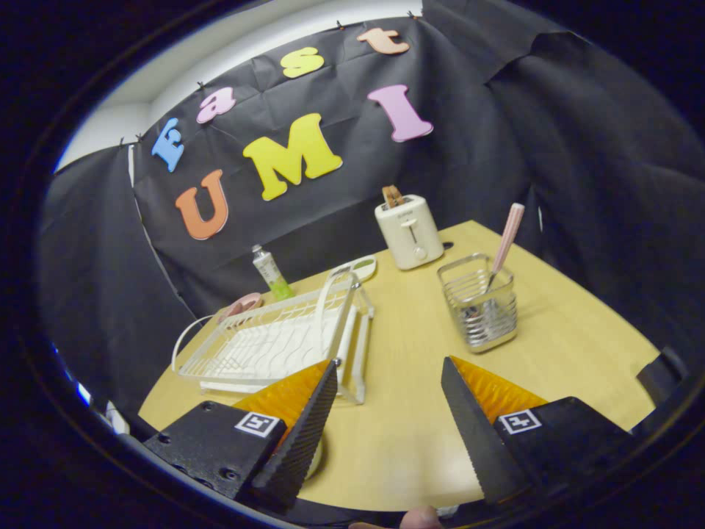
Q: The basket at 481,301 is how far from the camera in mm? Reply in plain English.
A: 217 mm or so.
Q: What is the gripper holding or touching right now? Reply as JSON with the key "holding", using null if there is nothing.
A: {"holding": null}
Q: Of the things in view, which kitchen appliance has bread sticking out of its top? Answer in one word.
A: Toaster
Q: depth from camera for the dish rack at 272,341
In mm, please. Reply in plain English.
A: Estimated at 472 mm.
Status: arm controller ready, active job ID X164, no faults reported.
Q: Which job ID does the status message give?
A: The active job ID is X164.
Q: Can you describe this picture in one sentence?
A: A two-jawed gripper reaches over a light wooden table with a white dish rack, a toaster, a bottle and a wire utensil holder, in front of a black cloth with colourful letters on it.
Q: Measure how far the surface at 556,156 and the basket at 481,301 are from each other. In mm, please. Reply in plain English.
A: Around 782 mm, point to point.
